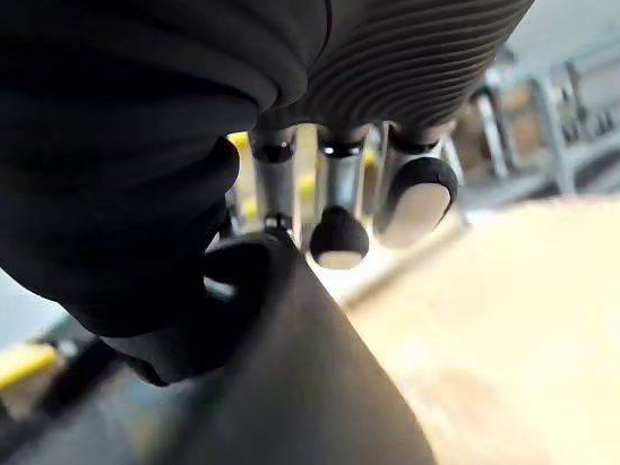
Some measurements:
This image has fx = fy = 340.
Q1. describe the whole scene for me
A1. Black robot hand parts fill the top and left of the view, with metallic fingers hanging down near the middle. A bright, pale tan surface takes up the lower right. The background is blurry, with grey frame-like structures at the upper right and some yellow parts on the left.

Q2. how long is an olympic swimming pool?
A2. 50 metres

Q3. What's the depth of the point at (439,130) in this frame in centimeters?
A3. Roughly 9.9 cm.

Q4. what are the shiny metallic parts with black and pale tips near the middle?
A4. robot fingers

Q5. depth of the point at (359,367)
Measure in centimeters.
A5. Close to 9.1 cm.

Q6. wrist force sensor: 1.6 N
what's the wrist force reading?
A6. The wrist force sensor reads 1.6 N.

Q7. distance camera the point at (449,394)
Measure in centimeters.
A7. Its depth is about 12.0 cm.

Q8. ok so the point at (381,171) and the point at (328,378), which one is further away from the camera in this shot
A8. The point at (381,171) is the farther one.

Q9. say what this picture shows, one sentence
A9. A close-up of a dark robot hand with metallic fingers, in front of a blurry pale surface and background.

